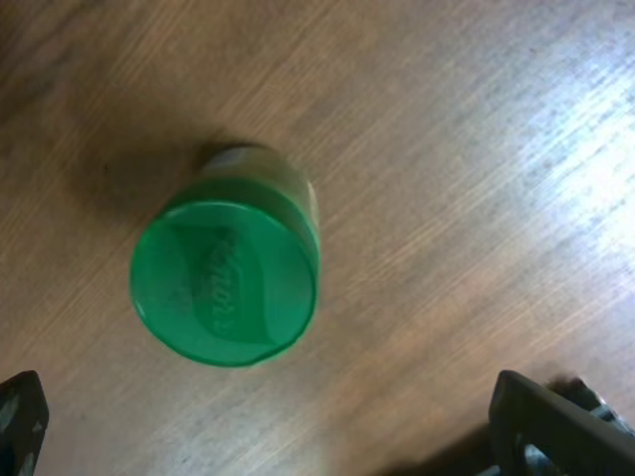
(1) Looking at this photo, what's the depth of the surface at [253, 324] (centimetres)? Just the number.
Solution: 14.7
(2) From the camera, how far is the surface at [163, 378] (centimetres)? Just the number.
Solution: 26.2
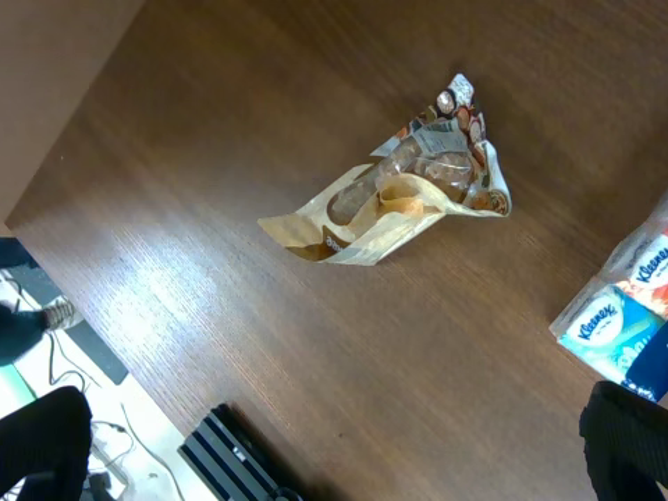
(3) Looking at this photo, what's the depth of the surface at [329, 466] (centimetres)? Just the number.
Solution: 42.3
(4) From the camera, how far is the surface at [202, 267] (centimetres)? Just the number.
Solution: 47.2
